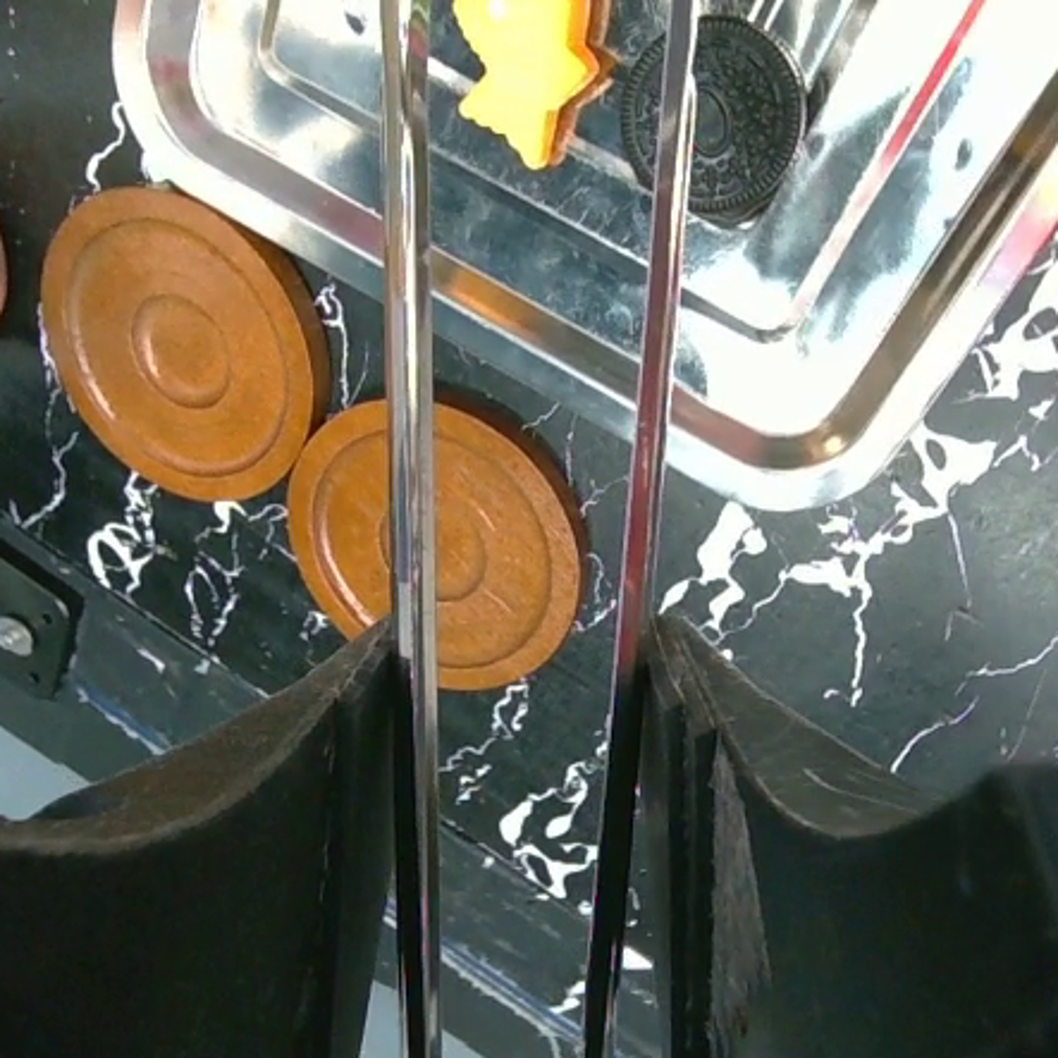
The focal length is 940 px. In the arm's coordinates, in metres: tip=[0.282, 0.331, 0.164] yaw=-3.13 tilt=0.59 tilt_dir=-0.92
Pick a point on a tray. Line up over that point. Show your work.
Tray: pixel (975, 75)
Where the gripper would land: (723, 397)
Offset right in the image ≈ 0.055 m
Offset up in the image ≈ 0.085 m
Image right, in the arm's axes = (cos(yaw), sin(yaw)) = (cos(-3.13), sin(-3.13)) = (-1.000, -0.012)
Image up, in the arm's axes = (-sin(yaw), cos(yaw)) = (0.012, -1.000)
Move = offset right * image right + offset up * image up = 0.055 * (-1.000, -0.012) + 0.085 * (0.012, -1.000) = (-0.054, -0.086) m
New position = tip + move = (0.282, 0.331) + (-0.054, -0.086) = (0.228, 0.245) m
Distance to move = sqrt((-0.054)^2 + (-0.086)^2) = 0.102 m
Lined up to begin with (within 0.02 m)? 0.102 >= 0.02, so no
